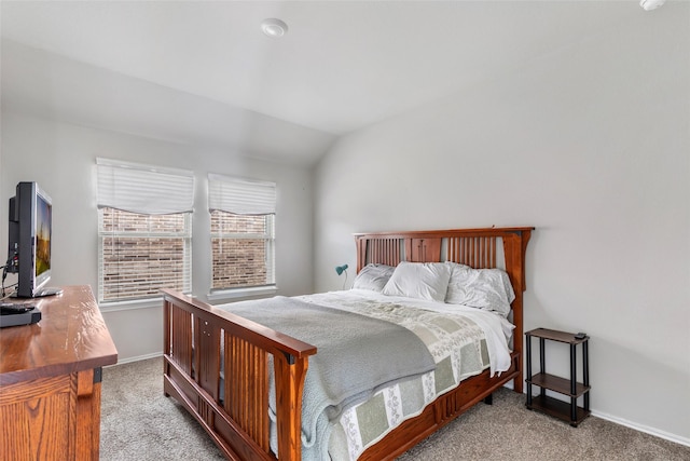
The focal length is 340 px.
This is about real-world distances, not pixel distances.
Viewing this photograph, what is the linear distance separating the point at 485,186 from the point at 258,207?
2.85 meters

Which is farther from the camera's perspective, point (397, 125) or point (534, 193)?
point (397, 125)

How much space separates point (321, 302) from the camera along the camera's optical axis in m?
3.04

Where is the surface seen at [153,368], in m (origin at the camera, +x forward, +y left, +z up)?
(3.34, 1.86, -1.34)

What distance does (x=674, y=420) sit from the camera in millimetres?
2182

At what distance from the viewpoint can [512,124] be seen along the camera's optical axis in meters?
2.98

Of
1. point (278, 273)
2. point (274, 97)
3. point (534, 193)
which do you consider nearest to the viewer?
point (534, 193)

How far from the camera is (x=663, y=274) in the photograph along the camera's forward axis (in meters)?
2.22

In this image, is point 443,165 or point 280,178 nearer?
point 443,165

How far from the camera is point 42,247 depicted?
1762 mm

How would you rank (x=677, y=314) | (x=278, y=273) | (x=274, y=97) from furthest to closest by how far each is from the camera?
(x=278, y=273)
(x=274, y=97)
(x=677, y=314)

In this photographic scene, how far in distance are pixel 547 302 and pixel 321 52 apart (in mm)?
2661

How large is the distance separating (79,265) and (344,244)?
114 inches

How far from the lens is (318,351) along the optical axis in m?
1.70

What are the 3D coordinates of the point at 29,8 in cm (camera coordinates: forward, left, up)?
(212, 195, 138)

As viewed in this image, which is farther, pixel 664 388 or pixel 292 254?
pixel 292 254

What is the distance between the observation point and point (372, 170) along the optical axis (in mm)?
4270

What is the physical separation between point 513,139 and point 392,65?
1.22 meters

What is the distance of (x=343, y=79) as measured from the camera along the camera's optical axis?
3102 millimetres

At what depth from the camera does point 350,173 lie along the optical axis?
15.0 feet

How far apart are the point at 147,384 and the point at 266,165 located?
288cm

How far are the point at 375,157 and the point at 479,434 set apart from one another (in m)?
3.04

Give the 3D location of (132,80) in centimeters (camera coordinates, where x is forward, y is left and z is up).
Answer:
(304, 189, 133)
